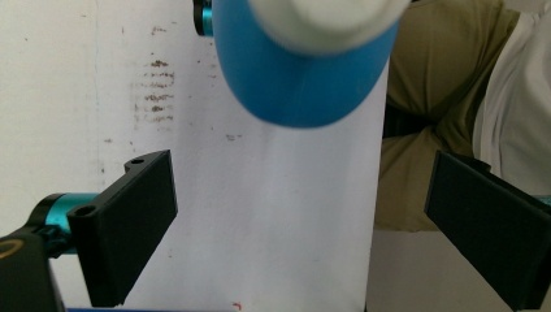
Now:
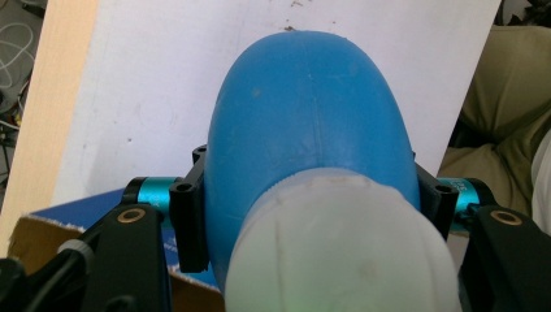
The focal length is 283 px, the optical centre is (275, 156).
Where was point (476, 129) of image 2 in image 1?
[411, 113]
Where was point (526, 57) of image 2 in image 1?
[440, 33]
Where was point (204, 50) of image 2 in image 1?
[55, 113]
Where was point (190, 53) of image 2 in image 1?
[37, 122]
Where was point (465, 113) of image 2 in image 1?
[395, 100]
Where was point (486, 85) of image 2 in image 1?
[409, 68]
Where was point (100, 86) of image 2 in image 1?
out of view
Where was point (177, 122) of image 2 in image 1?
hidden
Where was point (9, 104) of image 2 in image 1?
out of view
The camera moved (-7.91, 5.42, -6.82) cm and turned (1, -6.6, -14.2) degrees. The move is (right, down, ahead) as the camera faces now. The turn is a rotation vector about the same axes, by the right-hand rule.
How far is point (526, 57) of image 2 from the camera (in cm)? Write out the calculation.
Same point in image 1: (440, 33)
Lens distortion: small
Without the rotation = (440, 33) rotated by (-1, 6.6, 14.2) degrees = (513, 80)
Parallax in y = 80 - 57 = 23 px
Pixels from centre = 80 - 156 = -76 px
Depth = (focal length * move down - pixels from centre * move ahead) / parallax = (283 * 5.42 - (-76) * (-6.82)) / 23 = (1533.86 - 518.32) / 23 = 1015.54 / 23 = 44.2 cm
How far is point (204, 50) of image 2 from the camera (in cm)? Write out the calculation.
Same point in image 1: (55, 113)
Lens distortion: small
Without the rotation = (55, 113) rotated by (-1, 6.6, 14.2) degrees = (118, 76)
Parallax in x = 118 - 204 = -86 px
Pixels from centre = 118 - 275 = -157 px
Depth = (focal length * move right - pixels from centre * move ahead) / parallax = (283 * (-7.91) - (-157) * (-6.82)) / (-86) = (-2238.53 - 1070.74) / (-86) = -3309.27 / (-86) = 38.5 cm
